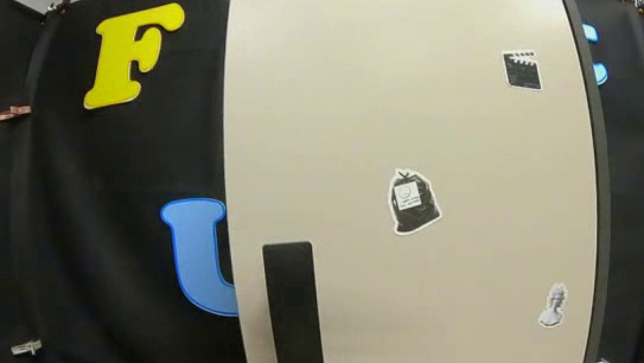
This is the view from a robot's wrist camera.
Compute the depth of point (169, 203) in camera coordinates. 80.3 cm
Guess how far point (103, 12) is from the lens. 86.3 cm
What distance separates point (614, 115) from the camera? 81.2 cm
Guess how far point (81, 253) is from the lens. 77.9 cm
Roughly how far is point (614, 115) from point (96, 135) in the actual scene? 132.1 cm
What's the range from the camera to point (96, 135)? 82.9 cm
